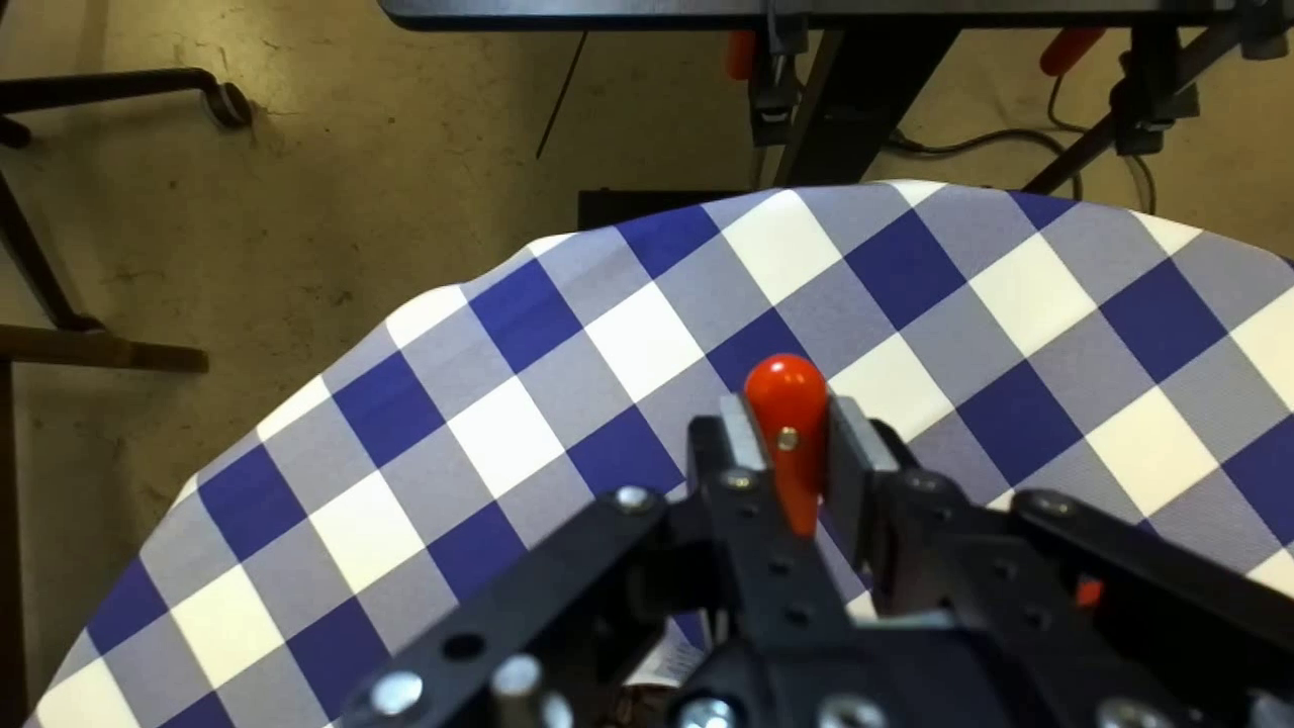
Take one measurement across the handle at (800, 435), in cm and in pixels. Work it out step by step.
True size: about 3.3 cm
Opposite edges: (773, 355), (821, 494)
Apparent size = sqrt((821 - 773)^2 + (494 - 355)^2) = 147 px
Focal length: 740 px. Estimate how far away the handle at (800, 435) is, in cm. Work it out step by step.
Distance = focal length * true size / apparent size = 740 * 3.3 / 147 = 16.6 cm
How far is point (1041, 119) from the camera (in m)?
1.111
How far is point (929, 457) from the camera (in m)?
0.347
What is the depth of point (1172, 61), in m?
0.383
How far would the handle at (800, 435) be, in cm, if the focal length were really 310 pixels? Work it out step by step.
Distance = focal length * true size / apparent size = 310 * 3.3 / 147 = 7.0 cm
